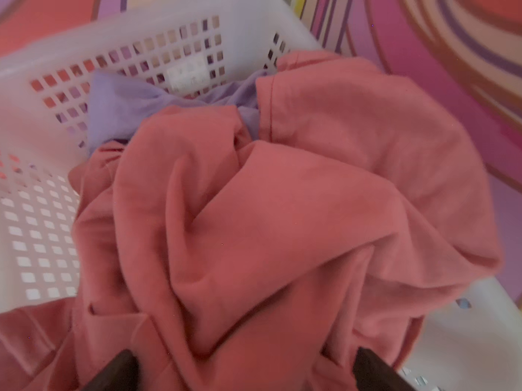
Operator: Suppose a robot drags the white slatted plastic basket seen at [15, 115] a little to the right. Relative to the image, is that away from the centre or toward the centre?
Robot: toward the centre
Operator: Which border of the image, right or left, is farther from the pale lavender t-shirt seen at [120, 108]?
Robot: right
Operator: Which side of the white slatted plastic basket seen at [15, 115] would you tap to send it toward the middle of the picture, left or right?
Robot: left
